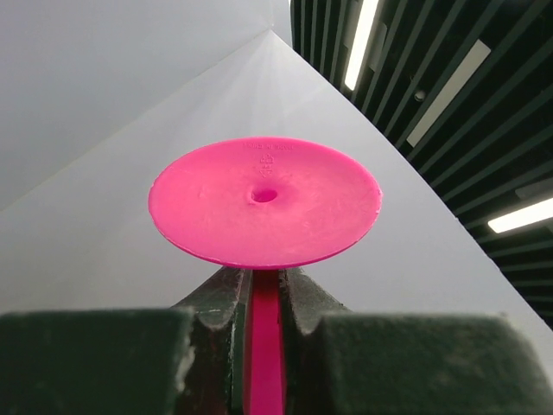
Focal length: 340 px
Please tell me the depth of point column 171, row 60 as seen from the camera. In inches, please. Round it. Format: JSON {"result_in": 30}
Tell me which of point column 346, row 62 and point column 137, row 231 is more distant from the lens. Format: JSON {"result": "point column 346, row 62"}
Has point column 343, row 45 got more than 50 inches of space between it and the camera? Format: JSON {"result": true}
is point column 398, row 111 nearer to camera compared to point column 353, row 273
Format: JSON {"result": false}
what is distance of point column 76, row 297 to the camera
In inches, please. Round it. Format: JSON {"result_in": 29}
